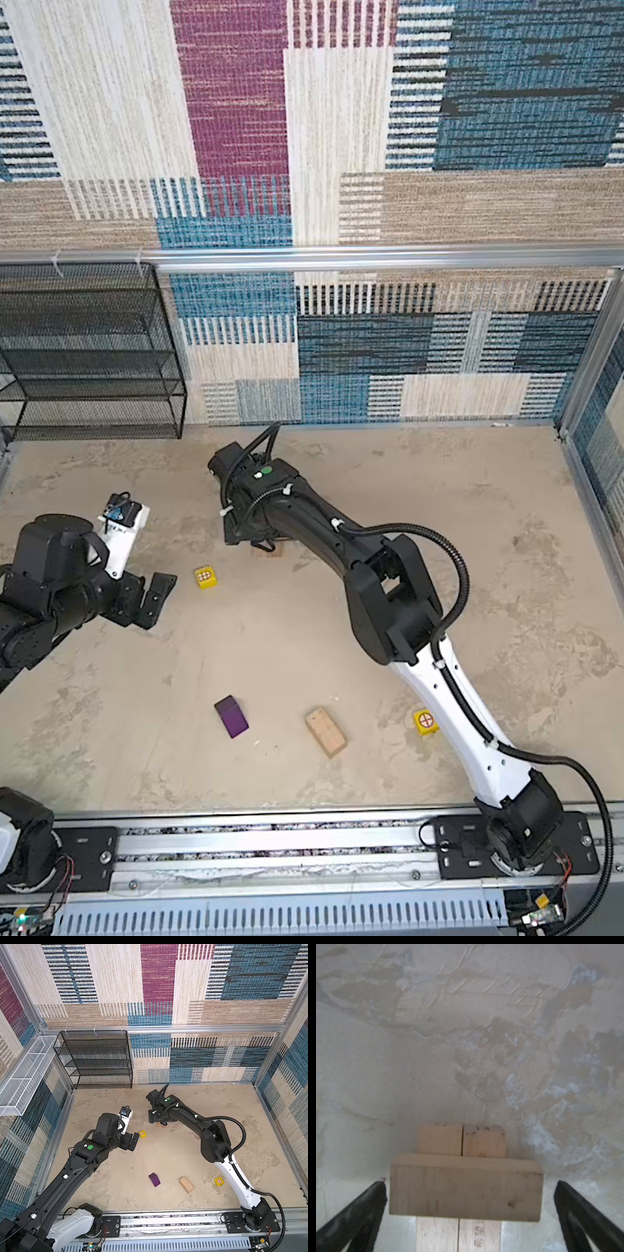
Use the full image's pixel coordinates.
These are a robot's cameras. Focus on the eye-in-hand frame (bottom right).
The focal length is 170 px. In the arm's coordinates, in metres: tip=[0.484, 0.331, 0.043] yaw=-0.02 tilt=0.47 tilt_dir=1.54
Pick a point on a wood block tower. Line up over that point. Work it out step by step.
Wood block tower: at (466, 1184)
Where the gripper would land: (468, 1194)
Gap right in the image ≈ -0.001 m
Gap up in the image ≈ 0.009 m
Image right, in the arm's axes = (cos(yaw), sin(yaw)) = (cos(-0.02), sin(-0.02)) = (1.000, -0.020)
Image up, in the arm's axes = (-sin(yaw), cos(yaw)) = (0.020, 1.000)
Move = gap right × image right + gap up × image up = -0.001 × (1.000, -0.020) + 0.009 × (0.020, 1.000) = (-0.001, 0.009) m
Target = tip + move = (0.484, 0.331) + (-0.001, 0.009) = (0.483, 0.340) m
Length of the move = √((-0.001)² + 0.009²) = 0.009 m
Lined up to begin with (within 0.02 m)? 0.009 < 0.02, so yes
